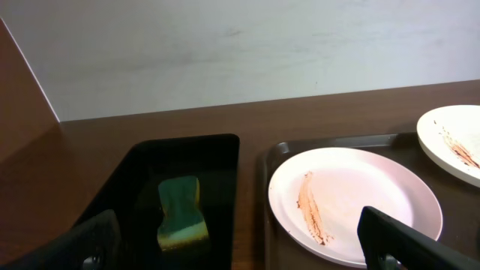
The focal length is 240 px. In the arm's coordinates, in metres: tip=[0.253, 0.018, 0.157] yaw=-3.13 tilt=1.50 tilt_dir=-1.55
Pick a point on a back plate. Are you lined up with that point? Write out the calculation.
Back plate: pixel (454, 141)
Going straight down, the gripper lands: below the image
Offset right in the image ~ 0.306 m
Offset up in the image ~ 0.244 m
Image right, in the arm's axes = (cos(yaw), sin(yaw)) = (cos(-3.13), sin(-3.13)) = (-1.000, -0.012)
Image up, in the arm's axes = (-sin(yaw), cos(yaw)) = (0.012, -1.000)
Move = offset right * image right + offset up * image up = 0.306 * (-1.000, -0.012) + 0.244 * (0.012, -1.000) = (-0.303, -0.248) m
Target = tip + move = (0.253, 0.018) + (-0.303, -0.248) = (-0.050, -0.230) m
Length of the move = sqrt((-0.303)**2 + (-0.248)**2) = 0.392 m
Lined up (within 0.02 m)? 0.392 >= 0.02, so no
